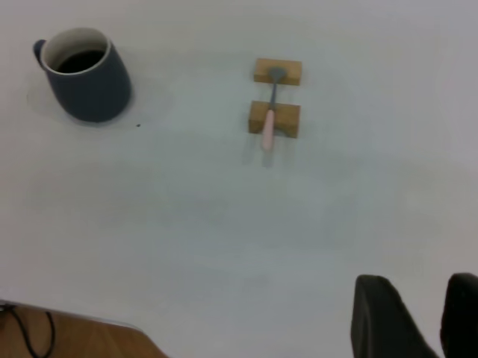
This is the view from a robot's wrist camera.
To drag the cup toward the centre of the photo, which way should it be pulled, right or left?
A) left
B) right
B) right
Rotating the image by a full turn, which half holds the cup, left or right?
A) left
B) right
A) left
